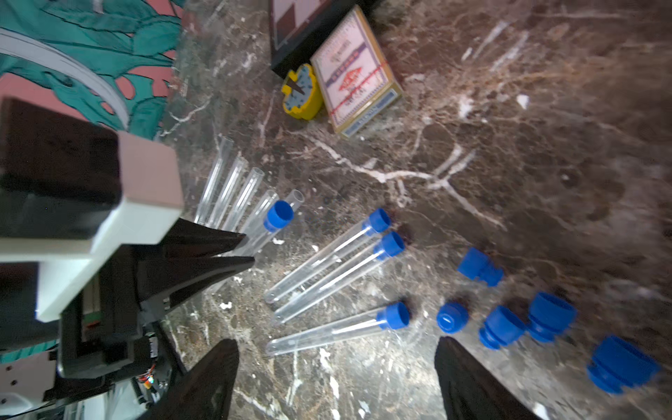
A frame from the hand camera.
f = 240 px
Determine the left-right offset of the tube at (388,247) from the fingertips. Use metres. right 0.038
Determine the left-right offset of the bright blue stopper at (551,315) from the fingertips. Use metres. right 0.104
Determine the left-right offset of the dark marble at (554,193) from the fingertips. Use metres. right 0.118
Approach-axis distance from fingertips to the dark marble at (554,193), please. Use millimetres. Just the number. 56
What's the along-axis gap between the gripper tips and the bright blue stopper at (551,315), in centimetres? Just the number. 1.9
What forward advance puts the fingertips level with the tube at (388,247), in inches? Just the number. 3.1
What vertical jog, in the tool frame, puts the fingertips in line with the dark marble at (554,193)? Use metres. up 0.042
